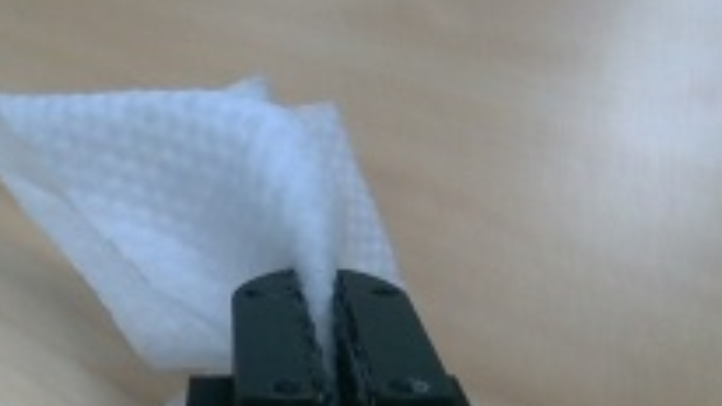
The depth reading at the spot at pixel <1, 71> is 195 mm.
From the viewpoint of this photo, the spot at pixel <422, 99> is 202 mm away.
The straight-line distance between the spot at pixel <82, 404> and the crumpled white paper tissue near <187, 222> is 39 mm.
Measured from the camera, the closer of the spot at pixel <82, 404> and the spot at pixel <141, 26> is the spot at pixel <82, 404>.
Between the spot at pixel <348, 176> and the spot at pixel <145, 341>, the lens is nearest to the spot at pixel <145, 341>.
